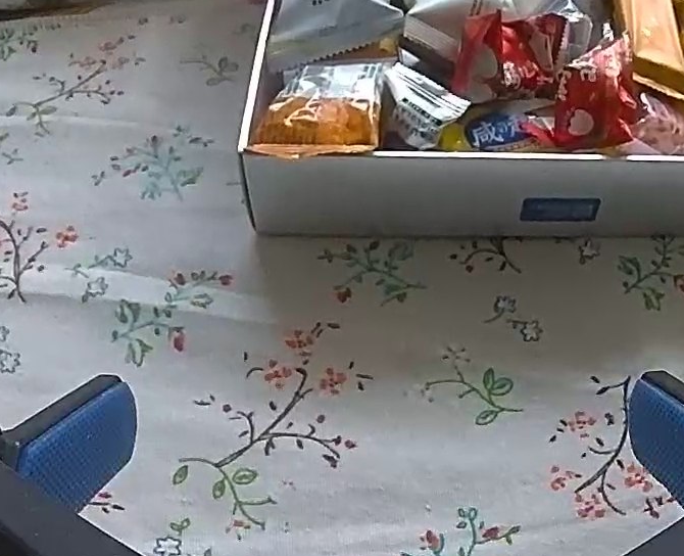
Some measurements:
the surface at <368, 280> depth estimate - 30.1 centimetres
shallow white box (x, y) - <537, 197>
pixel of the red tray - red tray not visible
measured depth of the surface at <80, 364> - 27.7 centimetres
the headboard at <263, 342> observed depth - not in view
